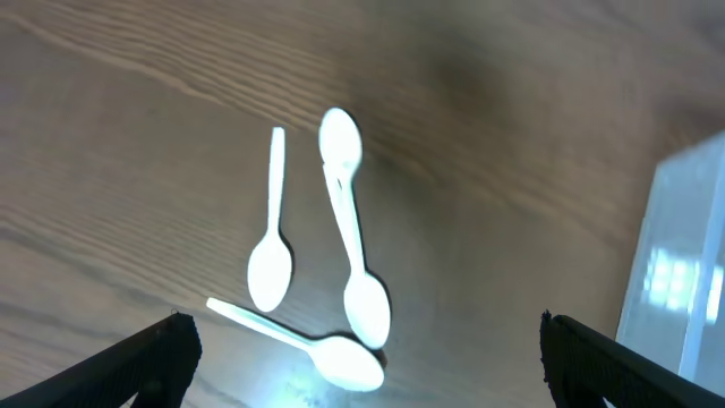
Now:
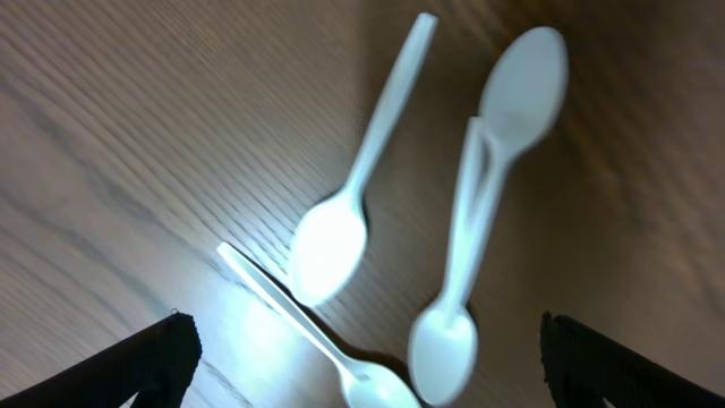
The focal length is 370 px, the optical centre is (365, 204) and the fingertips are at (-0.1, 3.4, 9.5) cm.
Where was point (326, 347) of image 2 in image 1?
[294, 340]
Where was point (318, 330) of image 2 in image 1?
[285, 331]
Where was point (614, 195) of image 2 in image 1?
[422, 172]
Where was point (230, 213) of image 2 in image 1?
[207, 278]
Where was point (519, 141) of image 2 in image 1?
[351, 167]
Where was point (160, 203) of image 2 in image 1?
[161, 289]
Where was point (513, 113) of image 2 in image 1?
[342, 155]
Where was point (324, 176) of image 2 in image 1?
[255, 230]
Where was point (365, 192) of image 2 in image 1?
[281, 229]
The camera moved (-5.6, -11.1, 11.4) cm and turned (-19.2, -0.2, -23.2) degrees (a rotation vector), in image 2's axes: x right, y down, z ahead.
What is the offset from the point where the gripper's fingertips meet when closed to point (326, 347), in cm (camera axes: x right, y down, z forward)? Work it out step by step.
In image 1: (294, 340)
Lens distortion: small
Without the rotation = (294, 340) rotated by (19.2, 0.2, 23.2) degrees = (277, 177)
Disparity in y = 177 - 347 = -170 px
Pixels from centre = 177 - 204 = -27 px
Depth = (focal length * move down - pixels from centre * move ahead) / disparity = (370 * (-11.1) - (-27) * 11.4) / (-170) = (-4107 - (-307.8)) / (-170) = -3799.2 / (-170) = 22.3 cm
Right of the camera = (x - centre x) * depth / focal length = (326 - 365) * 22.3 / 370 = -2.4 cm
Down from the camera = (y - centre y) * depth / focal length = (347 - 204) * 22.3 / 370 = 8.6 cm
Offset = (right, down, depth) - fingertips = (-2.4, 8.6, 22.3) - (-0.1, 3.4, 9.5) = (-2.3, 5.2, 12.8) cm
Between the fingers? no
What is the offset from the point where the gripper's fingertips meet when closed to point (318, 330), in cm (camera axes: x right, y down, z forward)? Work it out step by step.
In image 1: (285, 331)
Lens distortion: small
Without the rotation = (285, 331) rotated by (19.2, 0.2, 23.2) degrees = (272, 166)
Disparity in y = 166 - 330 = -164 px
Pixels from centre = 166 - 204 = -38 px
Depth = (focal length * move down - pixels from centre * move ahead) / disparity = (370 * (-11.1) - (-38) * 11.4) / (-164) = (-4107 - (-433.2)) / (-164) = -3673.8 / (-164) = 22.4 cm
Right of the camera = (x - centre x) * depth / focal length = (318 - 365) * 22.4 / 370 = -2.8 cm
Down from the camera = (y - centre y) * depth / focal length = (330 - 204) * 22.4 / 370 = 7.6 cm
Offset = (right, down, depth) - fingertips = (-2.8, 7.6, 22.4) - (-0.1, 3.4, 9.5) = (-2.7, 4.2, 12.9) cm
Between the fingers? no
